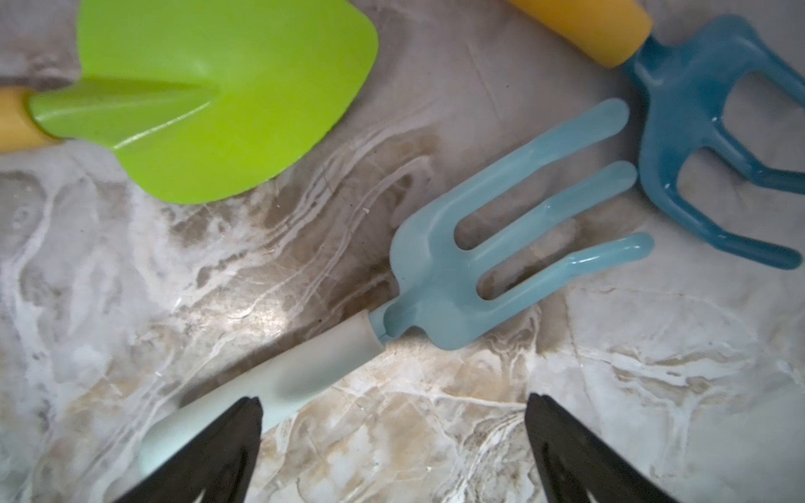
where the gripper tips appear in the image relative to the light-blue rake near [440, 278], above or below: below
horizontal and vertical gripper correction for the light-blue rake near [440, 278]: right by 1.8 cm, up by 2.5 cm
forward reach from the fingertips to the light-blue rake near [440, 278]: 3.8 cm
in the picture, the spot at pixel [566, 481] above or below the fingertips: below
